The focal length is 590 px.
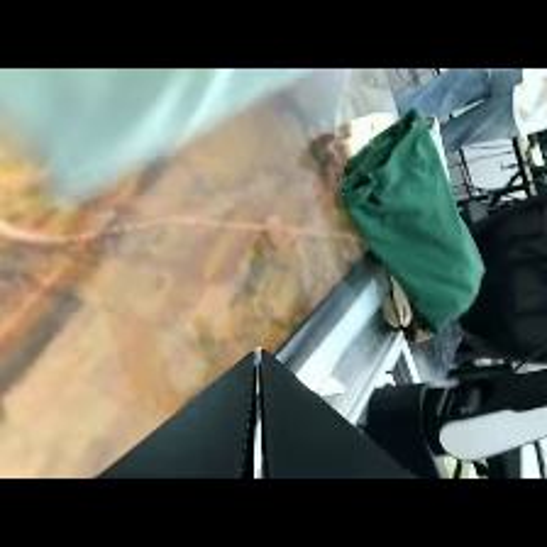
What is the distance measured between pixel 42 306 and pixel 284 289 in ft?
1.03

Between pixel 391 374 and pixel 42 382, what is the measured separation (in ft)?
1.81

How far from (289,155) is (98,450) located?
43.6cm

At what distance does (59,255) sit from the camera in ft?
1.35

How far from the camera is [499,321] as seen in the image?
1574 mm

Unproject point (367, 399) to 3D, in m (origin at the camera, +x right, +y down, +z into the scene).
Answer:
(0.143, 0.148, 0.748)

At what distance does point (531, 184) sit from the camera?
7.231ft

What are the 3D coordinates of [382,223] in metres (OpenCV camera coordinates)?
(0.185, -0.087, 0.854)

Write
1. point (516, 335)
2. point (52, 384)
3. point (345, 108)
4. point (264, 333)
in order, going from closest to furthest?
point (52, 384) → point (264, 333) → point (345, 108) → point (516, 335)

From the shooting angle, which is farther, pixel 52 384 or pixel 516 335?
pixel 516 335

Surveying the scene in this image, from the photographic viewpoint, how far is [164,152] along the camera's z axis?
524 millimetres

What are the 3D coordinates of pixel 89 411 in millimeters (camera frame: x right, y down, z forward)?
(-117, 90, 412)

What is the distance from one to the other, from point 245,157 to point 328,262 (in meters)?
0.19

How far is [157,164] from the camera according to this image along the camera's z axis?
0.51 m

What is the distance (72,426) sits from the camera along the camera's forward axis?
0.40 metres

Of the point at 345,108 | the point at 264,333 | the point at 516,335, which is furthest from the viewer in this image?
the point at 516,335

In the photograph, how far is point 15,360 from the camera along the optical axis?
14.68 inches

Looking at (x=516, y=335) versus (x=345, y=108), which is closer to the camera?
(x=345, y=108)

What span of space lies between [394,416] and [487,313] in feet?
3.27

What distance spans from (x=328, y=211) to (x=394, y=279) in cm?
20.1

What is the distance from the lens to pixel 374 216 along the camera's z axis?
2.772 feet

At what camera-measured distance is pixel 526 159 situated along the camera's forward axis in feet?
7.28

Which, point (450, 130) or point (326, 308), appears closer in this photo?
point (326, 308)
